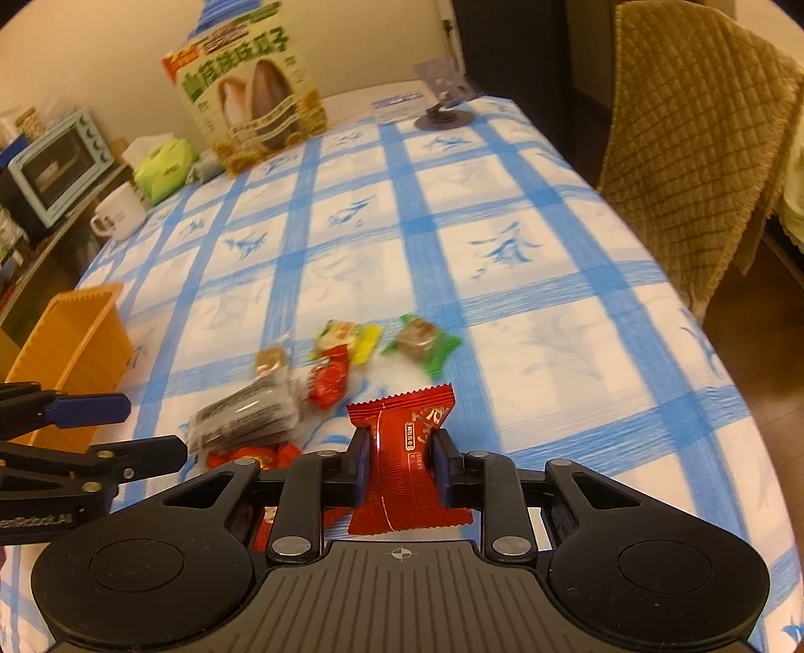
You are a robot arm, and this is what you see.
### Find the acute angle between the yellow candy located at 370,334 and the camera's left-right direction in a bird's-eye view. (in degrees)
69

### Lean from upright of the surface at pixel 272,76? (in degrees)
1

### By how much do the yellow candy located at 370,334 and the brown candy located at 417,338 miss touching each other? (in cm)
1.8

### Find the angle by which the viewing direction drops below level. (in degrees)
48

